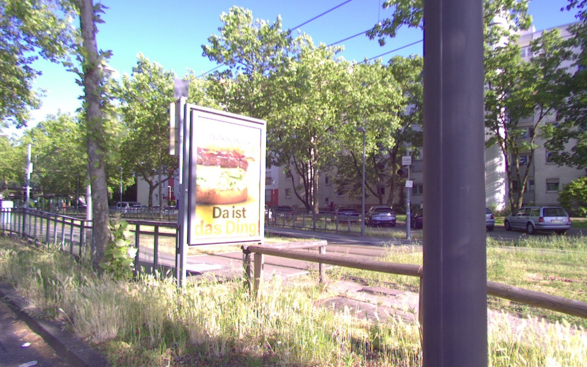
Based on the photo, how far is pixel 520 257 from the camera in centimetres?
966

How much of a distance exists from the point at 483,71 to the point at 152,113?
30859 millimetres

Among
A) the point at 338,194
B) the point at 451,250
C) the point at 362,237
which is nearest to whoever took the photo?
the point at 451,250

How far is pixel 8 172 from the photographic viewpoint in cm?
6397

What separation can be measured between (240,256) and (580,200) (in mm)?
33273

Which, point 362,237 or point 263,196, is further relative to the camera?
point 362,237

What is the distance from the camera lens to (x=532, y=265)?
325 inches

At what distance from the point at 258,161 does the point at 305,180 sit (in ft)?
147

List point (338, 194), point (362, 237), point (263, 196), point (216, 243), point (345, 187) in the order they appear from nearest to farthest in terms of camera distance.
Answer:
point (216, 243)
point (263, 196)
point (362, 237)
point (338, 194)
point (345, 187)

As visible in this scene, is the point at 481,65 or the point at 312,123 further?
the point at 312,123

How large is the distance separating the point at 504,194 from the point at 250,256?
111 ft

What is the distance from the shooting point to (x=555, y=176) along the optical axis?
119 feet

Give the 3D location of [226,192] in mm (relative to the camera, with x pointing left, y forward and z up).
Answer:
(1004, 5792, -138)

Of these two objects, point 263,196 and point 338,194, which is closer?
point 263,196

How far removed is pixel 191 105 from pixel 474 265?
246 inches

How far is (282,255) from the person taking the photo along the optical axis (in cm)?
1073

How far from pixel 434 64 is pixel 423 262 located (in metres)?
7.08

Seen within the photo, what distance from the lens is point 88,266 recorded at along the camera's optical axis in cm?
823

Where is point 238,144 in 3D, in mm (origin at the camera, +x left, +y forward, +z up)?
(843, 5999, 583)

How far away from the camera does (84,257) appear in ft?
27.3

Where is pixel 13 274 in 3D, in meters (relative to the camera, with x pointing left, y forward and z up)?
(5.23, 7.42, -1.67)

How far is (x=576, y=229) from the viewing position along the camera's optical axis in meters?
21.1

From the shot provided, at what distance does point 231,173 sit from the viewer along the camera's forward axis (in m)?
5.87
